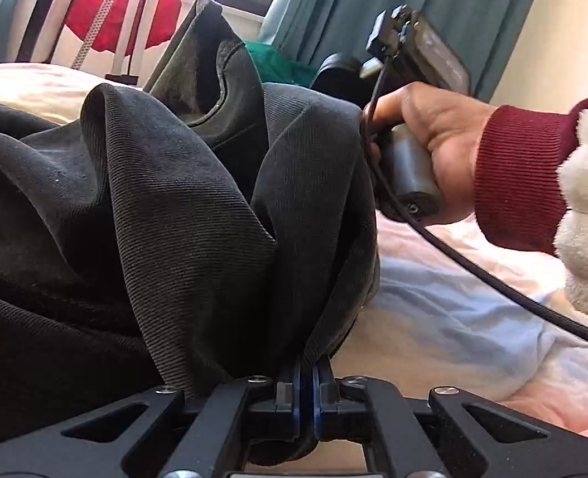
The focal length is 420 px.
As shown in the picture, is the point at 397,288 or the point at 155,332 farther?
the point at 397,288

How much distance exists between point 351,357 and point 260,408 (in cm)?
17.0

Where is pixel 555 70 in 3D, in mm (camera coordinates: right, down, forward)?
(1276, -853, 1623)

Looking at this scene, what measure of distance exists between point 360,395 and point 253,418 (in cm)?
2.8

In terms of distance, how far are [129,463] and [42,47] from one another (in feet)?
3.603

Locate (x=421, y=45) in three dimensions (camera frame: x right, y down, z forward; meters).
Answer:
(0.086, -0.134, 0.253)

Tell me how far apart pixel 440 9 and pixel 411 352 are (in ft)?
6.412

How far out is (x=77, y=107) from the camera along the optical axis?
421 millimetres

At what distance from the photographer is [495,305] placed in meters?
0.392

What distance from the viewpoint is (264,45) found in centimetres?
148.4

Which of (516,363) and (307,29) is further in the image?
(307,29)

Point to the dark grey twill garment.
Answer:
(168, 207)

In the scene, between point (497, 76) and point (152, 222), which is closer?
point (152, 222)

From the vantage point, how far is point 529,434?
69 millimetres

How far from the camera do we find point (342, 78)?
310 mm

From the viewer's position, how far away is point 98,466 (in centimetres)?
5.8

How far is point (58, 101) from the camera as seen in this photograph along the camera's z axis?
0.411m

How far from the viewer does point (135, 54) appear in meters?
1.003
